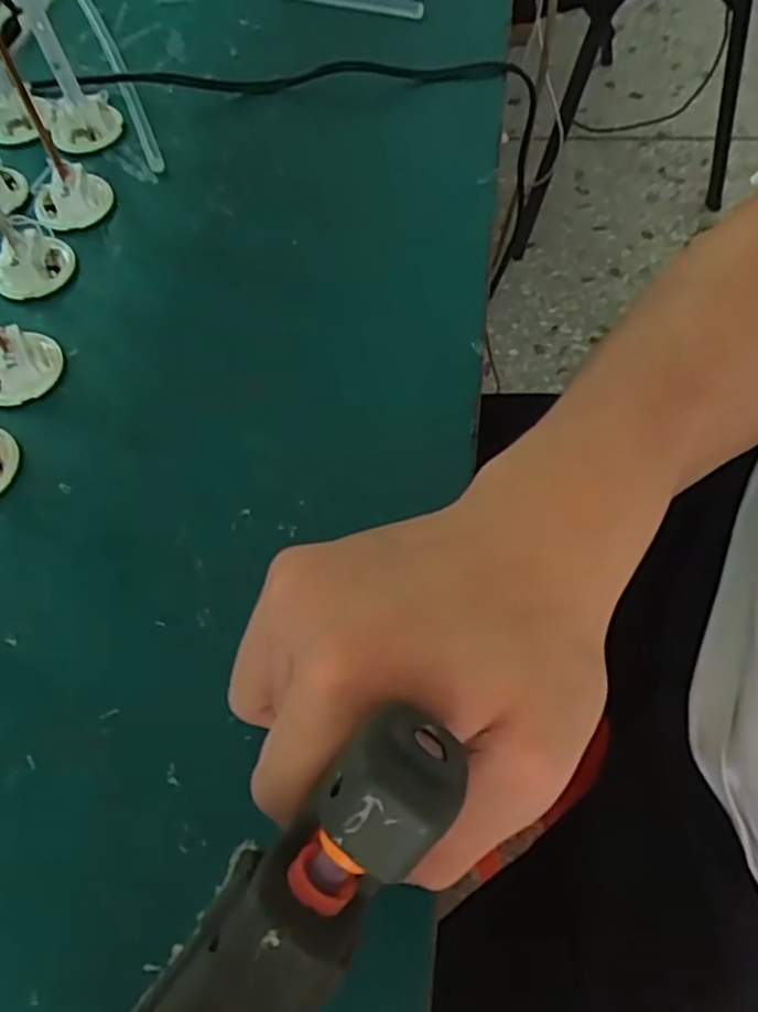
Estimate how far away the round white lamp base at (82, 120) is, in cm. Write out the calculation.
Opposite edges: (49, 126), (124, 126)
Physical size: about 4.0 cm
Size in pixels = 124 - 49 = 75 px
Focal length: about 740 px
Distance from the camera = focal length * physical size / size in pixels = 740 * 4.0 / 75 = 39.5 cm
